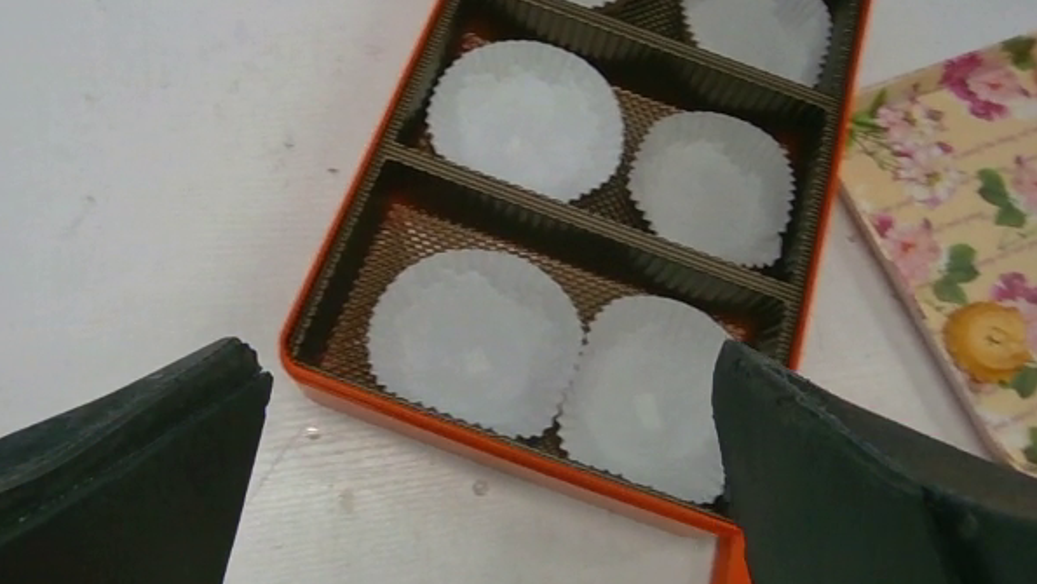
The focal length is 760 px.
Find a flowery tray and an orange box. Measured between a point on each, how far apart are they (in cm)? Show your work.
Flowery tray: pixel (996, 180), depth ≈ 40.9 cm
Orange box: pixel (420, 206), depth ≈ 35.7 cm
Offset across the image ≈ 30.9 cm
Depth offset = 40.9 − 35.7 = 5.2 cm
Straight-line distance = √(offset across the image² + depth offset²) = √(30.9² + 5.2²) = 31.3 cm
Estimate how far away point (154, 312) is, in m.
0.343
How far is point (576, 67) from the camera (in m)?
0.386
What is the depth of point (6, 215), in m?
0.350
